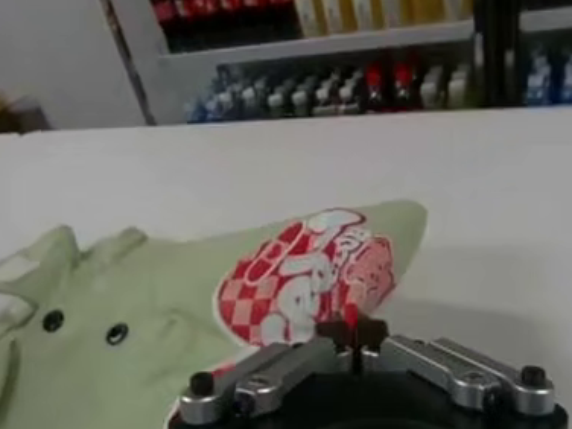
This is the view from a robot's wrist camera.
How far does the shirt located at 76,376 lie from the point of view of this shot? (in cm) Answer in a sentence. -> The shirt located at 76,376 lies at roughly 32.7 centimeters from the camera.
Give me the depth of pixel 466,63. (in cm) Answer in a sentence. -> Pixel 466,63 appears at a camera distance of 132.7 centimeters.
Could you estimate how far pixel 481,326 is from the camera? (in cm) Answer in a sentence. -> From the lens, pixel 481,326 is about 28.2 centimeters away.
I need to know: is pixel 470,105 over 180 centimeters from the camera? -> no
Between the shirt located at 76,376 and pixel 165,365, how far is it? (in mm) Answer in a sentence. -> A straight line from pixel 165,365 to the shirt located at 76,376 would be 64 millimeters long.
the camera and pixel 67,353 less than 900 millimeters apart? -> yes
